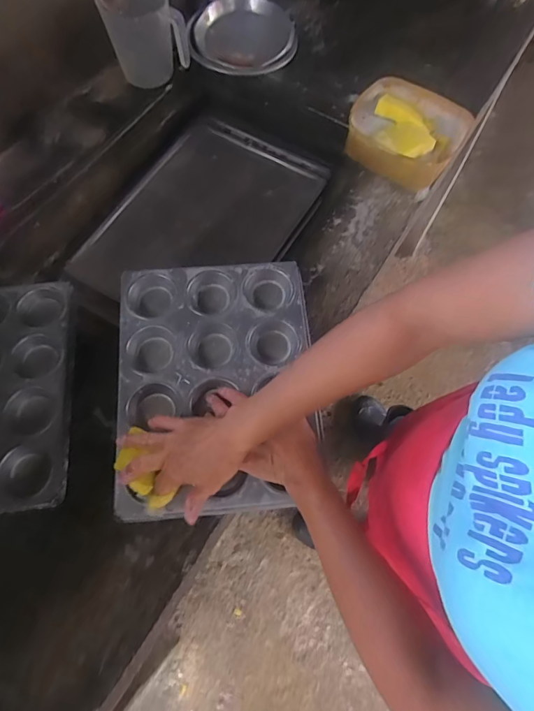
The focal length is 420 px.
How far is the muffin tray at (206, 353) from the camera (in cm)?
53.4
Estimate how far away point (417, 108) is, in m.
0.739
